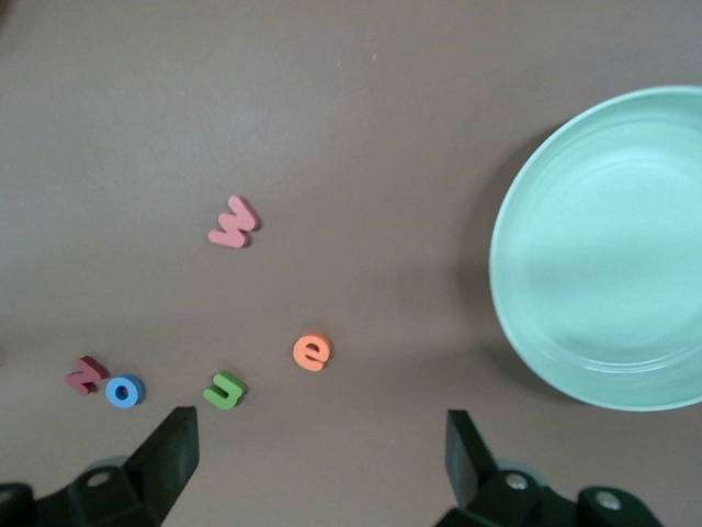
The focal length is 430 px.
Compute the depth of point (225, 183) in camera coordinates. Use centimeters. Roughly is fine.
29cm
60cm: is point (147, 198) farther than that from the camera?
No
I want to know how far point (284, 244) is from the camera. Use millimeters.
298mm
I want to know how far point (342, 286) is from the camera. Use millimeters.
300mm
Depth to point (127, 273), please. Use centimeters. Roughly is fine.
31cm
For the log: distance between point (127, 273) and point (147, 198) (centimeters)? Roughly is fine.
6cm
